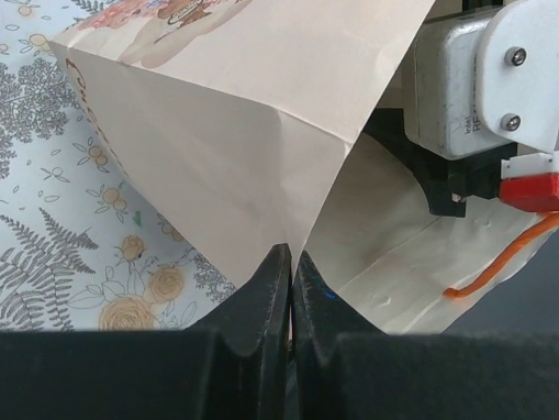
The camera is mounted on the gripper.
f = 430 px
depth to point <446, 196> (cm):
20.7
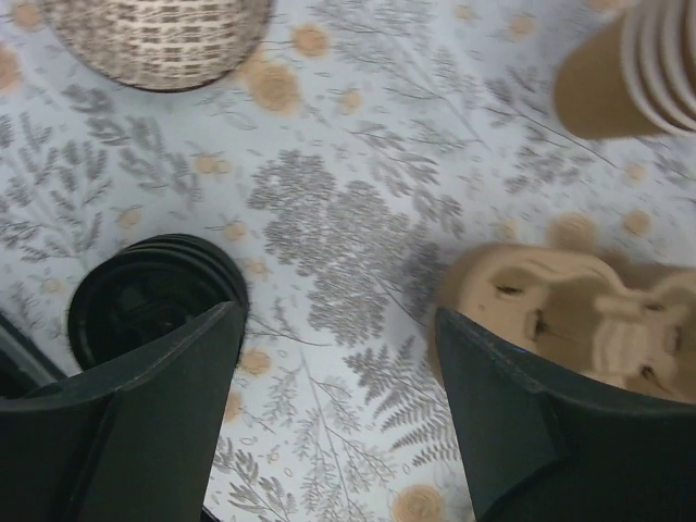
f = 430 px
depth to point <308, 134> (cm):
28.7
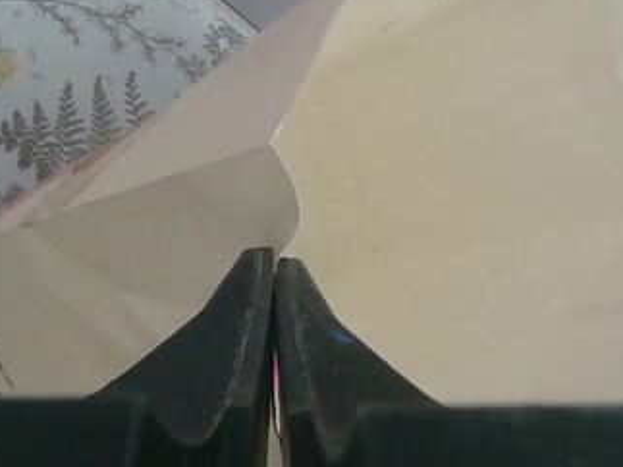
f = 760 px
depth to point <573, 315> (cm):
26.9
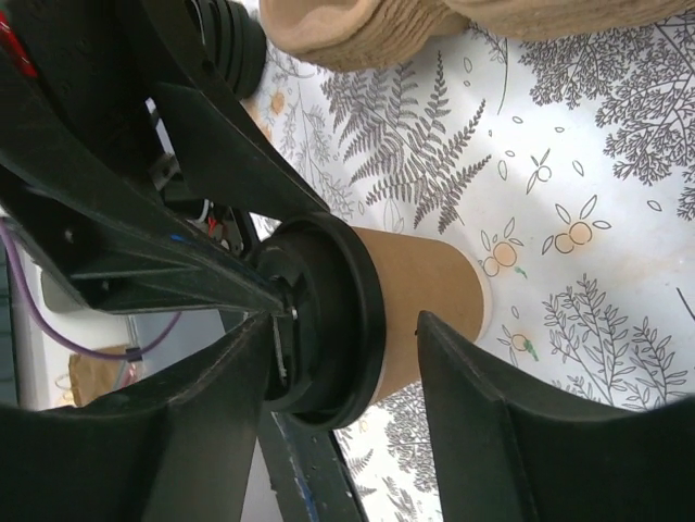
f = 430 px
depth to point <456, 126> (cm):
22.7
